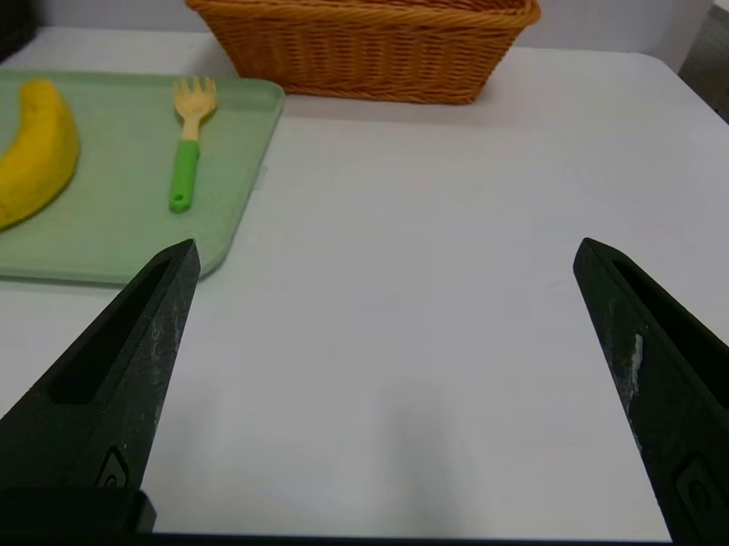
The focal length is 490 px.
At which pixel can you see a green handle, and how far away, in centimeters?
(186,147), 35.1 centimeters

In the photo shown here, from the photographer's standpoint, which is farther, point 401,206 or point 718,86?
point 718,86

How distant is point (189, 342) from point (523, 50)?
1.675 ft

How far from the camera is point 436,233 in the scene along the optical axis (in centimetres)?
31.9

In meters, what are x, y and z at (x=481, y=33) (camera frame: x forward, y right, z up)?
(0.393, 0.092, 0.189)

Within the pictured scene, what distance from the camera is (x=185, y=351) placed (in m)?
0.243

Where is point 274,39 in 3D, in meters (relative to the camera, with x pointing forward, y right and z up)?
(0.414, -0.076, 0.198)

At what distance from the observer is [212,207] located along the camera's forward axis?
12.73 inches

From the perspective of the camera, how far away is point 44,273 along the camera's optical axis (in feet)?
0.879

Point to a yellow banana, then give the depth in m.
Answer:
(4, 183), 0.285 m

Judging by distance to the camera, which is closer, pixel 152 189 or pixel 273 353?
pixel 273 353

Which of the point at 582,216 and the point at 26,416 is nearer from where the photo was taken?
the point at 26,416

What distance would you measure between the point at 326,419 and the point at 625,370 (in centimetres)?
15.0

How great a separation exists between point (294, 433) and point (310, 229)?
0.140m

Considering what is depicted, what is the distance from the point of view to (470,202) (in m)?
0.344

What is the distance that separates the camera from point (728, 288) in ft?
0.972

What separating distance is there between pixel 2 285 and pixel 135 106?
0.214m

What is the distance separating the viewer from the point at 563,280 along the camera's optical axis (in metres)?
0.294

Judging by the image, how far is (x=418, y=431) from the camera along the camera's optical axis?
0.219 m
